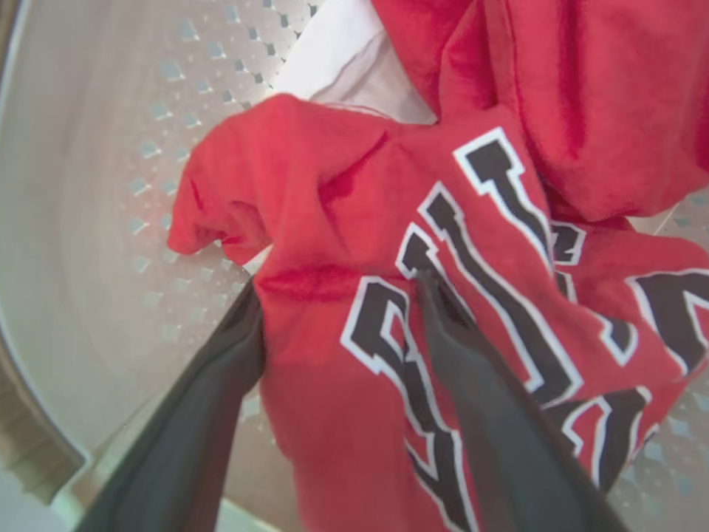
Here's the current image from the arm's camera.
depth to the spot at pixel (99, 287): 0.117 m
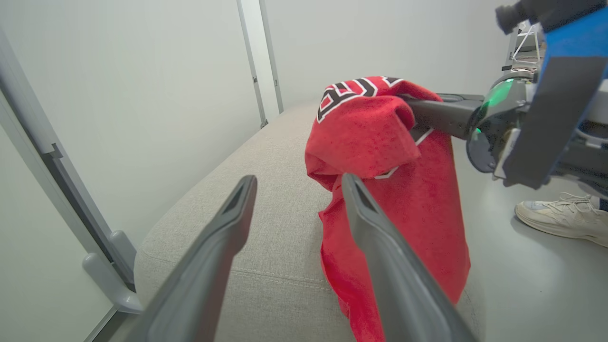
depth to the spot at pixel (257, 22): 1.248 m
